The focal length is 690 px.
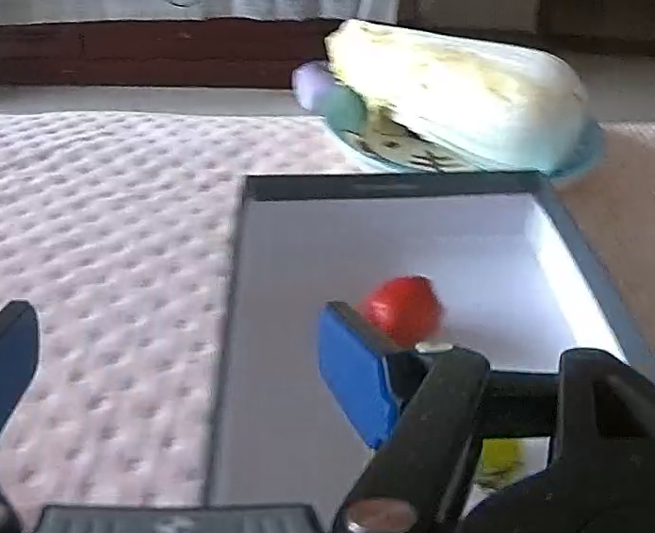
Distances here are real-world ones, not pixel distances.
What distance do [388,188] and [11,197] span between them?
25.1 cm

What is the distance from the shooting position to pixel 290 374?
0.317m

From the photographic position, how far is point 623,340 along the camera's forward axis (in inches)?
11.49

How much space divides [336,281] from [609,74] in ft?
6.902

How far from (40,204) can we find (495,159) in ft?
0.989

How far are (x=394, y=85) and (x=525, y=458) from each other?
30.3 centimetres

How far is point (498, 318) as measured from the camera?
354 mm

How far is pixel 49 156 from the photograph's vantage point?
487 mm

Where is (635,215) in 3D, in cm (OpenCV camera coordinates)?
(21.1, -2.6, 44.4)

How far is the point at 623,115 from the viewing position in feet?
6.163

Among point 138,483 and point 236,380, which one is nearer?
point 138,483

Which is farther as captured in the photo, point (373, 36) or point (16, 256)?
point (373, 36)

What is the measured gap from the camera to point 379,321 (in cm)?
31.8

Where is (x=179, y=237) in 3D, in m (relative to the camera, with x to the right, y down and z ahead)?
(-0.088, -0.017, 0.412)

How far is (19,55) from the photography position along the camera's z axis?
5.826 ft

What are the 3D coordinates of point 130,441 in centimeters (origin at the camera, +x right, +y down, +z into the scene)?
(-7.9, 7.6, 28.1)

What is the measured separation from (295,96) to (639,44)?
1419mm

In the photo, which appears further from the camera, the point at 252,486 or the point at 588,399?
the point at 252,486

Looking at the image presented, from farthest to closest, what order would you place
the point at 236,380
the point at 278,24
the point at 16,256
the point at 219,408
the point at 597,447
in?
the point at 278,24 > the point at 16,256 > the point at 236,380 > the point at 219,408 > the point at 597,447

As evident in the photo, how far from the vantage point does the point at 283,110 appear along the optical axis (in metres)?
1.740

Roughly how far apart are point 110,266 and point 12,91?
1674 mm

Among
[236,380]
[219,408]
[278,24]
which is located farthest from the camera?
[278,24]

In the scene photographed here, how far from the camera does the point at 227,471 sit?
0.884 ft
